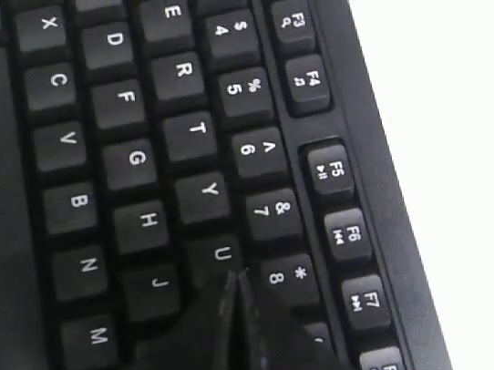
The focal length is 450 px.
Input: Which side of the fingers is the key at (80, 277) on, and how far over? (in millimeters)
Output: Maybe 44mm left.
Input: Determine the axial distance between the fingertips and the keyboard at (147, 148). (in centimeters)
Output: Estimated 3.0cm.
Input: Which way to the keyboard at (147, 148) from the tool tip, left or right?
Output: It's left for the keyboard at (147, 148).
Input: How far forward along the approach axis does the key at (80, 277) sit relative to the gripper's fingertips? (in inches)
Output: About 0.4in, forward only.
